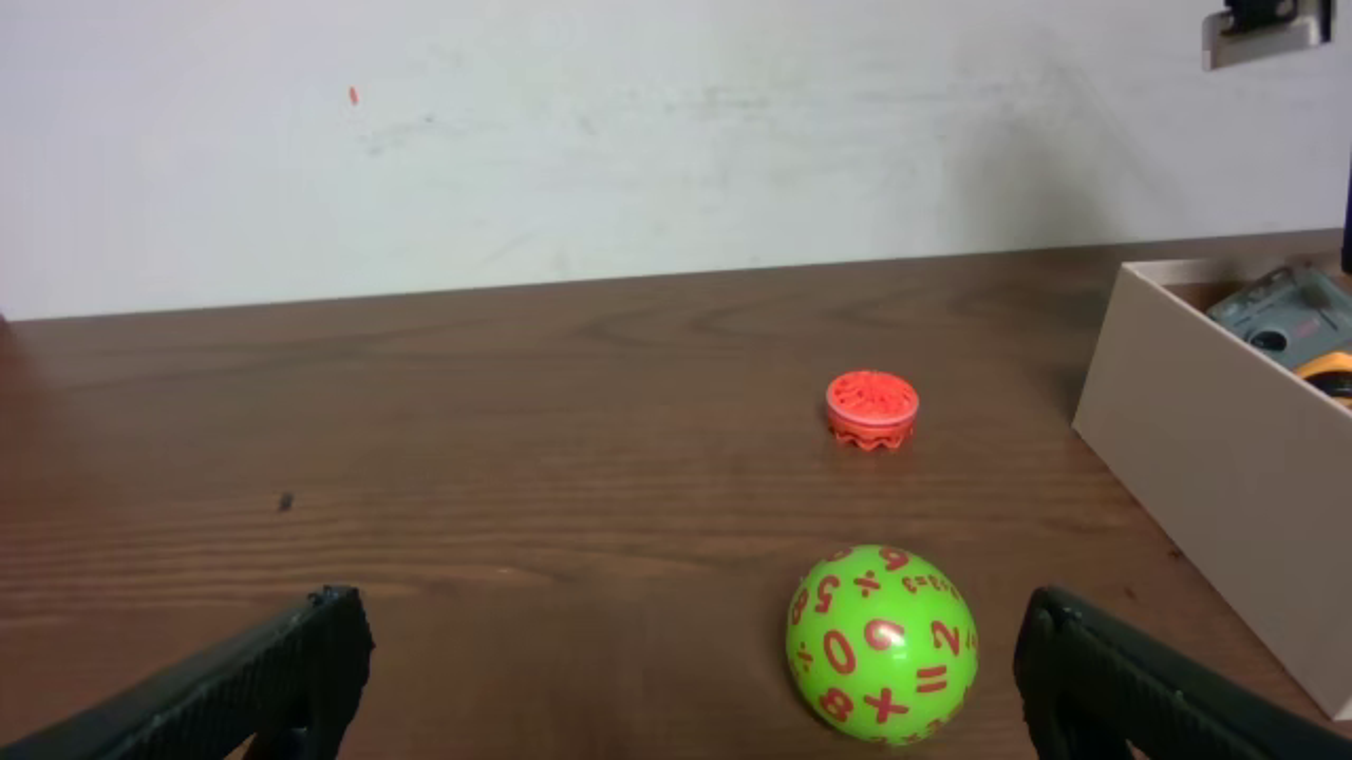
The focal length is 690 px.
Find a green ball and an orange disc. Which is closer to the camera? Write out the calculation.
Green ball: pixel (879, 619), depth ≈ 21.6 cm
Orange disc: pixel (871, 397), depth ≈ 39.2 cm
Depths: 21.6 < 39.2
Answer: green ball
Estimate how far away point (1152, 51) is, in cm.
53.4
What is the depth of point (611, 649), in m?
0.285
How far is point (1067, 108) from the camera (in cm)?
55.3
